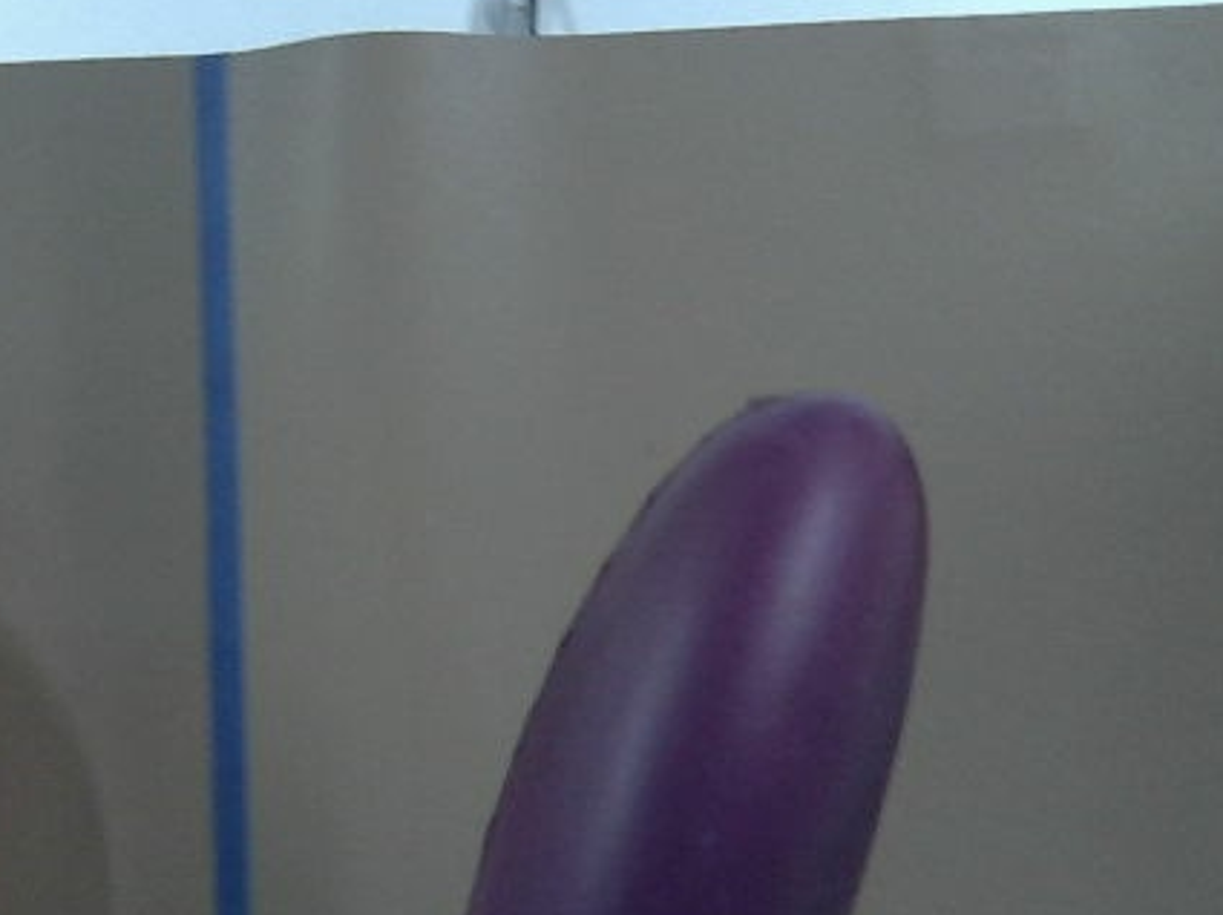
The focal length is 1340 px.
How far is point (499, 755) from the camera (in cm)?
36.2
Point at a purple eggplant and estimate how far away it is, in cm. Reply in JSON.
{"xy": [680, 830], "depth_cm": 12.2}
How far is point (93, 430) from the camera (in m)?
0.380
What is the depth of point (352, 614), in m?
0.369
